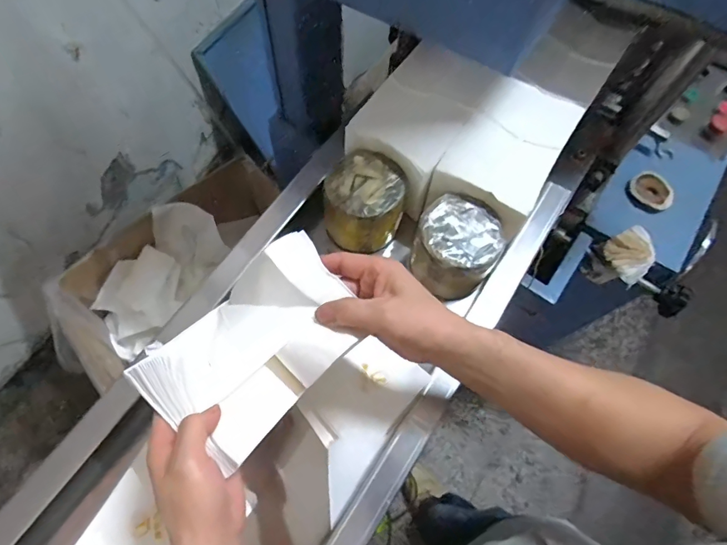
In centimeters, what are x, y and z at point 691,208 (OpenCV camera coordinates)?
(61.0, -11.9, 87.3)

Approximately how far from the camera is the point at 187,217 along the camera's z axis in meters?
0.784

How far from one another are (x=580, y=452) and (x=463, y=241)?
0.229 meters

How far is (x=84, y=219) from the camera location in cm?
124.6

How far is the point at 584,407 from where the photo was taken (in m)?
0.374

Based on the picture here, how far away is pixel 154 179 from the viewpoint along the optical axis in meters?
1.402

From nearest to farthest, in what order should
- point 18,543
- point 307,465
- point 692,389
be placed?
1. point 18,543
2. point 307,465
3. point 692,389

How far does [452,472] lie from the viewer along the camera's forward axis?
134.5 cm

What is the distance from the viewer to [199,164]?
1498 millimetres

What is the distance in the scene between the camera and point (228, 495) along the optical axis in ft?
1.048

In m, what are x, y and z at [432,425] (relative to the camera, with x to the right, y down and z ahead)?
(0.206, 0.469, 1.366)

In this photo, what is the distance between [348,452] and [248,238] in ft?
0.898

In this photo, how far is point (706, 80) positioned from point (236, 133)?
1.213m

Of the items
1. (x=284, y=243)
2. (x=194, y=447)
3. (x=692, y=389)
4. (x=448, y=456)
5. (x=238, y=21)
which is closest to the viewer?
(x=194, y=447)

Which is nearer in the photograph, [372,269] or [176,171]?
[372,269]

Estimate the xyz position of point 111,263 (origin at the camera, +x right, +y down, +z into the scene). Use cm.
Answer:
(-47.2, -1.6, 78.8)

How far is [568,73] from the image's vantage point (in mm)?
555

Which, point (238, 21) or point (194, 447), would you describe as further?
point (238, 21)

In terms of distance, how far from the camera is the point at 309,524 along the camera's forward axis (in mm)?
589

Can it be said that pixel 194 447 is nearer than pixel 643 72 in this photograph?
Yes

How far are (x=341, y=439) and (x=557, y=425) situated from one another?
20.9 cm

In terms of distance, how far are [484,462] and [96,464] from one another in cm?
112.7

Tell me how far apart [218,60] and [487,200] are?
3.437ft
